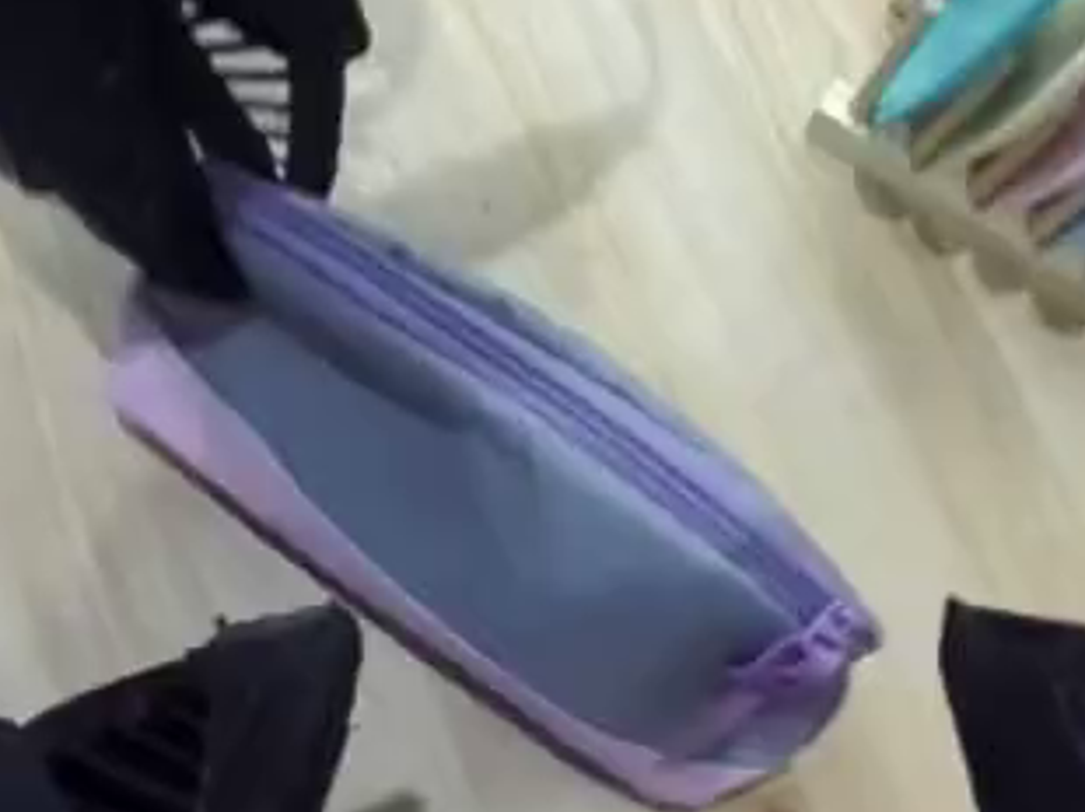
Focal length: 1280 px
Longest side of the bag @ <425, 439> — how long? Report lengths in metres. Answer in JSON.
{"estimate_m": 0.182}
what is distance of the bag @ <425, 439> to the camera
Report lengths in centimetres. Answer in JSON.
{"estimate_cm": 31.4}
